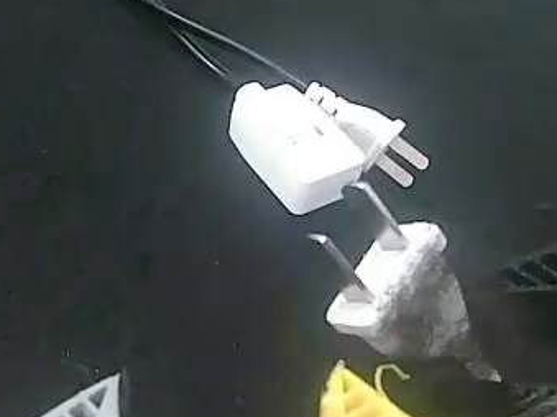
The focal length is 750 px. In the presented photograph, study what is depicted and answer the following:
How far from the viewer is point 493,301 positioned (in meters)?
0.145

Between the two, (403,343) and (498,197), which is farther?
(498,197)

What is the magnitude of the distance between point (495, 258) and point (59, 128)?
0.549 ft

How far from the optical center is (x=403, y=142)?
11.28 inches

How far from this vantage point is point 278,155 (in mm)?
271

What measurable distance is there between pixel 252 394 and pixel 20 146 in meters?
0.122

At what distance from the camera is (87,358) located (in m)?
0.217

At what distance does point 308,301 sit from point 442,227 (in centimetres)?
6.7

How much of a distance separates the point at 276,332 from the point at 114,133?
0.099 meters

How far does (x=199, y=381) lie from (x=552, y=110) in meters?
0.213

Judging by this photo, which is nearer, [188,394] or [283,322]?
[188,394]

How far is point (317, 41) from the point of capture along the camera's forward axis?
34.1cm

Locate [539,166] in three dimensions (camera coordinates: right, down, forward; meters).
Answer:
(0.106, -0.016, 0.322)

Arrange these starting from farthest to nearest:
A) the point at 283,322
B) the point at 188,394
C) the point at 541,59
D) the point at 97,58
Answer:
1. the point at 541,59
2. the point at 97,58
3. the point at 283,322
4. the point at 188,394

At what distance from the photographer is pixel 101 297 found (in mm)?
232

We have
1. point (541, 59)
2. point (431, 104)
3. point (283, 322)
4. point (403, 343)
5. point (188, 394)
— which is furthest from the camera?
point (541, 59)

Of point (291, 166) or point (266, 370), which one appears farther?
point (291, 166)

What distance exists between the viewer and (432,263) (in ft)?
0.442

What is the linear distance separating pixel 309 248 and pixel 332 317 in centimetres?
13.3

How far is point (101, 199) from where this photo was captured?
256mm

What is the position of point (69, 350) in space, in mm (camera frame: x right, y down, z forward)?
(-63, 43, 218)

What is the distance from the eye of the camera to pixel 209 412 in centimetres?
21.7

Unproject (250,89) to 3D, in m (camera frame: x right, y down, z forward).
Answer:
(-0.011, -0.045, 0.288)
